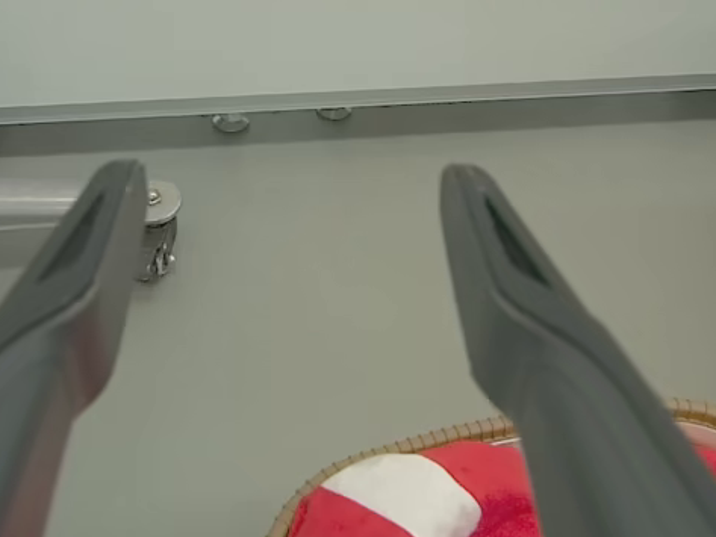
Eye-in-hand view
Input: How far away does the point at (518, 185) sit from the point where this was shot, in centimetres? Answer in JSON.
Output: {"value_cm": 73.5}
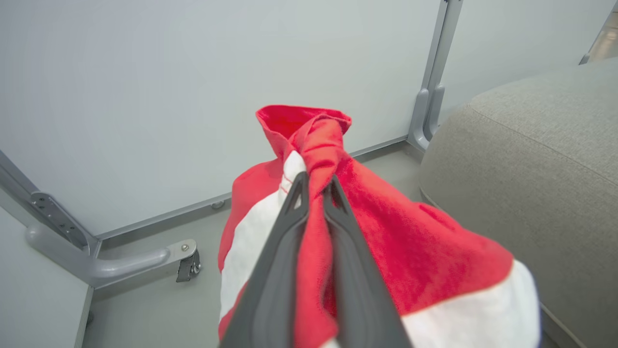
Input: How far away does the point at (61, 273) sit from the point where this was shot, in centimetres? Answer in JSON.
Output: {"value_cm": 38.1}
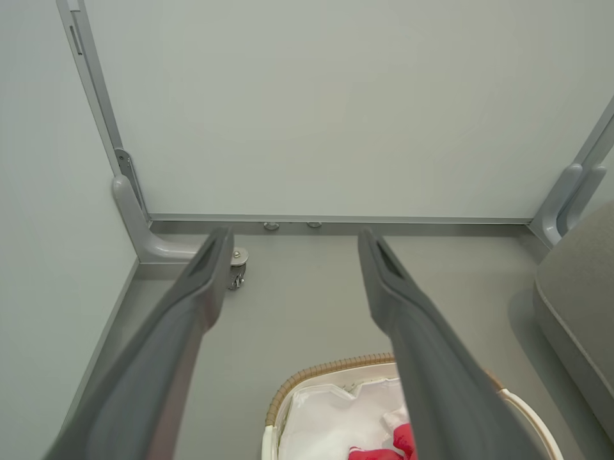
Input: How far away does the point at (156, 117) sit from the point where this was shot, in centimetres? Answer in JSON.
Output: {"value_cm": 52.7}
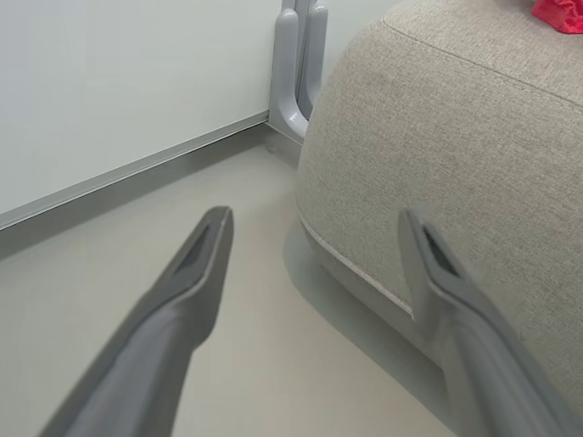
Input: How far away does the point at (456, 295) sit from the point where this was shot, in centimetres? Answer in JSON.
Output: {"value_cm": 7.9}
